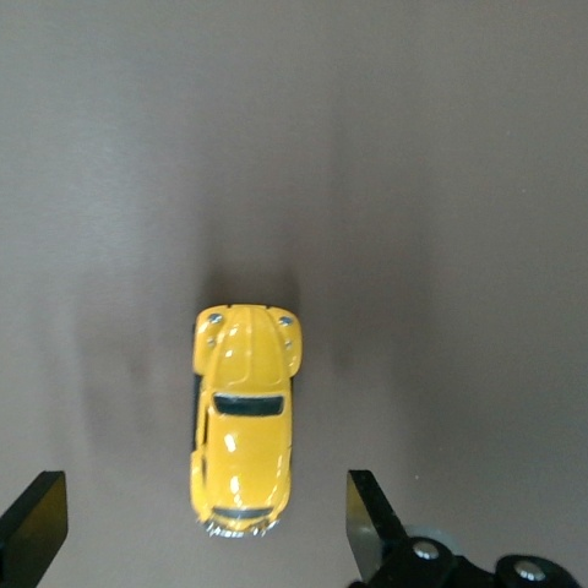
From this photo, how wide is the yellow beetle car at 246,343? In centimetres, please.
4.1 centimetres.
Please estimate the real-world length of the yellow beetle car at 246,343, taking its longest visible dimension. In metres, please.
0.099 metres.
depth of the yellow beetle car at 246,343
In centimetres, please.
19.8 centimetres.
